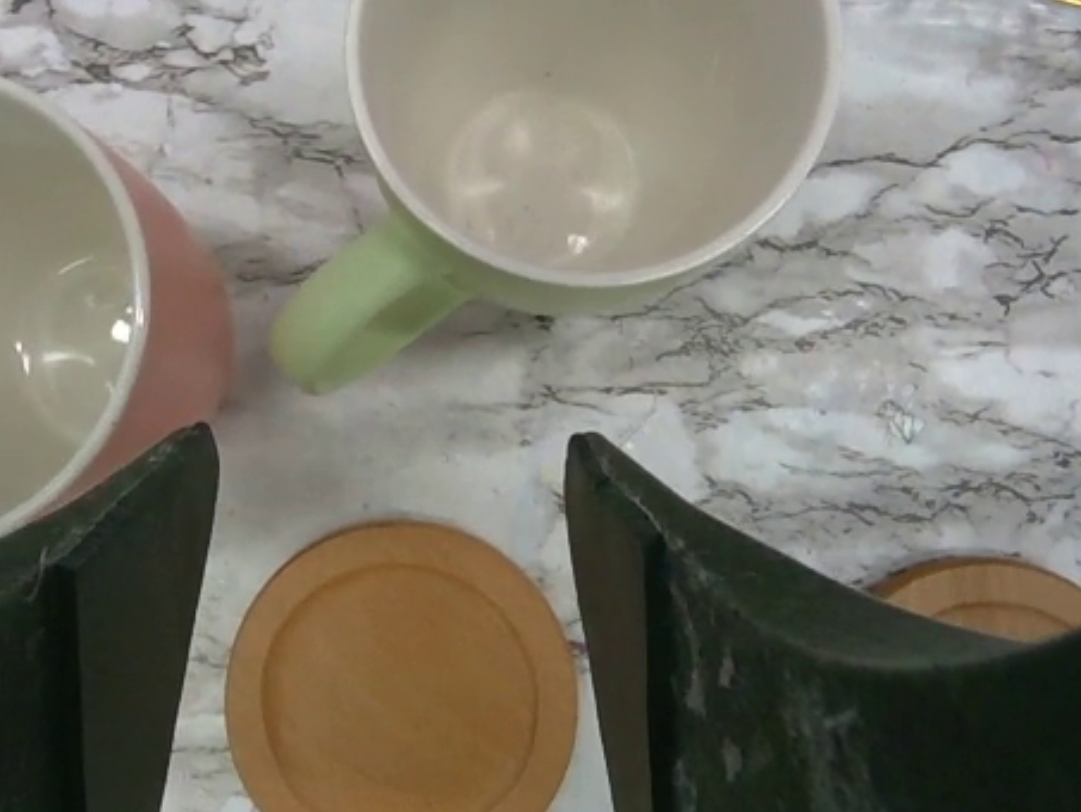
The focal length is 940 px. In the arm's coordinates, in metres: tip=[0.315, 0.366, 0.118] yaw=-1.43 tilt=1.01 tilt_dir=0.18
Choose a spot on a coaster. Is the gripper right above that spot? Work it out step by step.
Coaster: at (402, 700)
Spot straight below the gripper: (426, 462)
Offset right in the picture ≈ -0.006 m
Offset up in the picture ≈ -0.060 m
Picture right, in the arm's axes = (cos(yaw), sin(yaw)) = (cos(-1.43), sin(-1.43)) = (0.140, -0.990)
Picture up, in the arm's axes = (-sin(yaw), cos(yaw)) = (0.990, 0.140)
Move = offset right × picture right + offset up × picture up = -0.006 × (0.140, -0.990) + (-0.060) × (0.990, 0.140) = (-0.060, -0.002) m
Goal = tip + move = (0.315, 0.366) + (-0.060, -0.002) = (0.255, 0.364) m
Distance to move = √((-0.060)² + (-0.002)²) = 0.060 m
Lined up (within 0.02 m)? 0.060 ≥ 0.02, so no
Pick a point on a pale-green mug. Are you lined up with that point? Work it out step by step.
Pale-green mug: at (592, 32)
Spot straight below the gripper: (426, 462)
Offset right in the picture ≈ 0.043 m
Offset up in the picture ≈ 0.098 m
Picture right, in the arm's axes = (cos(yaw), sin(yaw)) = (cos(-1.43), sin(-1.43)) = (0.140, -0.990)
Picture up, in the arm's axes = (-sin(yaw), cos(yaw)) = (0.990, 0.140)
Move = offset right × picture right + offset up × picture up = 0.043 × (0.140, -0.990) + 0.098 × (0.990, 0.140) = (0.103, -0.029) m
Goal = tip + move = (0.315, 0.366) + (0.103, -0.029) = (0.418, 0.337) m
Distance to move = √(0.103² + (-0.029)²) = 0.107 m
Lined up (within 0.02 m)? 0.107 ≥ 0.02, so no
